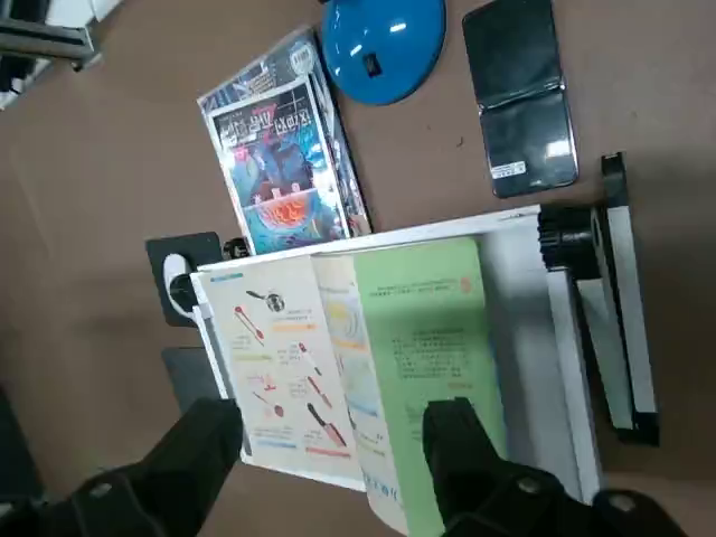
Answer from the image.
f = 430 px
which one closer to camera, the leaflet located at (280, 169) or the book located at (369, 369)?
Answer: The book is nearer.
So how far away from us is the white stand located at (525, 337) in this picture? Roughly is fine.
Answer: Roughly 31 cm.
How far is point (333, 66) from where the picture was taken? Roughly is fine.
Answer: That's 46 cm.
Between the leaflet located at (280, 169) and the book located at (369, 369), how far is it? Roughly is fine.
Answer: Around 29 cm, point to point.
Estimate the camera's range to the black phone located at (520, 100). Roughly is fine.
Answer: It's about 38 cm away.
